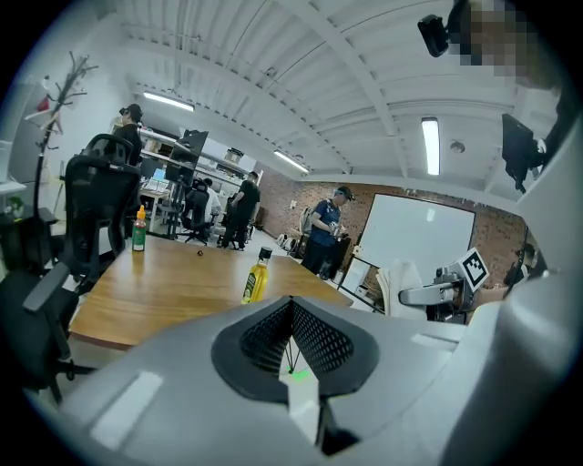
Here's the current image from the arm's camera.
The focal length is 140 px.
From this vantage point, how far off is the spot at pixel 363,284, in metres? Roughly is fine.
around 2.69 metres
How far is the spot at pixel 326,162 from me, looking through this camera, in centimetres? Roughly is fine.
around 376 centimetres
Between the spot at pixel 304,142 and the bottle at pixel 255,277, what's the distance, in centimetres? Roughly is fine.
around 359 centimetres
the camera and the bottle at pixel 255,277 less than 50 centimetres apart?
yes
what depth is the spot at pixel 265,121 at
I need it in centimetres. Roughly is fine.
around 258 centimetres
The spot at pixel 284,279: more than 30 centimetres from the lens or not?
yes
